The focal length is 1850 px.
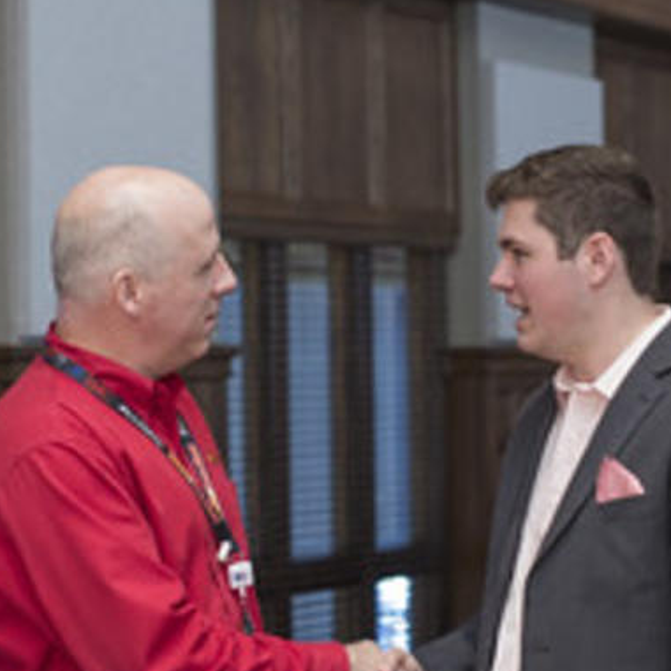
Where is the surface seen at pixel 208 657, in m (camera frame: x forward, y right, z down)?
(2.34, -0.16, 0.41)

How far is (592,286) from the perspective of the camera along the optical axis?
8.11 ft

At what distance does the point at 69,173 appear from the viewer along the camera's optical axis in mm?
5459

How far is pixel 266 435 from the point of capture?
268 inches

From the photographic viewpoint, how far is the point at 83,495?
232 cm

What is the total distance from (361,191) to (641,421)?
4769 millimetres

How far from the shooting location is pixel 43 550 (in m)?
2.32

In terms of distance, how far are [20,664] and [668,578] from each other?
84 cm

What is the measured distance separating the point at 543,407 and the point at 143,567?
66cm

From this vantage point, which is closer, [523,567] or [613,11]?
[523,567]

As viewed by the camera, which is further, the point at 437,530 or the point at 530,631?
the point at 437,530

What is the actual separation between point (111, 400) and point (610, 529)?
2.22ft

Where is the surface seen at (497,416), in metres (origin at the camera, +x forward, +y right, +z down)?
(7.36, 0.65, 0.32)

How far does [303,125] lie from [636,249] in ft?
14.6

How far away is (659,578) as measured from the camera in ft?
7.60

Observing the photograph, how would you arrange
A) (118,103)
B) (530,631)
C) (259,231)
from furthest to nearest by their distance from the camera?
(259,231), (118,103), (530,631)

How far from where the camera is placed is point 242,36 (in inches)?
261

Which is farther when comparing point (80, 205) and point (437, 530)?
point (437, 530)

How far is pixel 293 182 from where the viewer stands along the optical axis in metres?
6.80

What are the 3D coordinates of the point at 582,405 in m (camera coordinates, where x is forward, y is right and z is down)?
(2.54, 0.34, 0.10)

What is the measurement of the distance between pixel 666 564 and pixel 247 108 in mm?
4512

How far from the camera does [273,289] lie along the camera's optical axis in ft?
22.3

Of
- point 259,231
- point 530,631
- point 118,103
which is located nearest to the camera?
point 530,631
